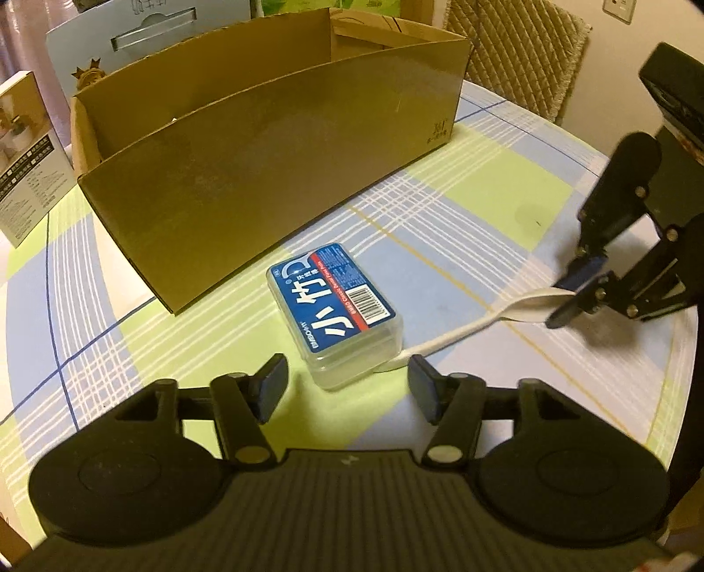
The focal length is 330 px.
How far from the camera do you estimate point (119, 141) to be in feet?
0.86

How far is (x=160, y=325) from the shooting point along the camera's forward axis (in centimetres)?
20.9

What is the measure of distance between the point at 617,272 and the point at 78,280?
0.51 metres

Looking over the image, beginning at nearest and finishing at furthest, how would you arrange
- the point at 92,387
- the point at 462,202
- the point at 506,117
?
the point at 92,387 < the point at 462,202 < the point at 506,117

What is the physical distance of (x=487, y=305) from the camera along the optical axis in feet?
0.72

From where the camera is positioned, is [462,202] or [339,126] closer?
[339,126]

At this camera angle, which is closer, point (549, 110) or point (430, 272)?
point (430, 272)

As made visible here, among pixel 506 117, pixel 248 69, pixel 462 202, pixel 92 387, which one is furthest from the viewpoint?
pixel 506 117

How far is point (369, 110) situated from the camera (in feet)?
0.71

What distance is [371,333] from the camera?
150 millimetres

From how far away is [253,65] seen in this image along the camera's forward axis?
1.043ft

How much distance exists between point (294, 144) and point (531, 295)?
187 mm

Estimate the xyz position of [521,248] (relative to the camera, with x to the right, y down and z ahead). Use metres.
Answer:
(0.146, -0.027, 0.250)

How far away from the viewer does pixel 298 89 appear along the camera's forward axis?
0.17m

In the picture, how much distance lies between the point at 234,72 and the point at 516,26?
78.4 centimetres

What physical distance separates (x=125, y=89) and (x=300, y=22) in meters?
0.22

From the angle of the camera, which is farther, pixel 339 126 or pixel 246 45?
pixel 246 45

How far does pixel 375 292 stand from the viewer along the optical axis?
0.16 metres

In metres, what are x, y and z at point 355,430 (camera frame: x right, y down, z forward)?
(0.003, 0.084, 0.171)

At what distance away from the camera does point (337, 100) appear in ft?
0.63

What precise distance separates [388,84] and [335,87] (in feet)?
0.17

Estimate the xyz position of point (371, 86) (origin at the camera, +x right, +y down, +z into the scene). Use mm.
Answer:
(16, -137, 201)

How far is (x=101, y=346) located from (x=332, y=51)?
0.44 meters
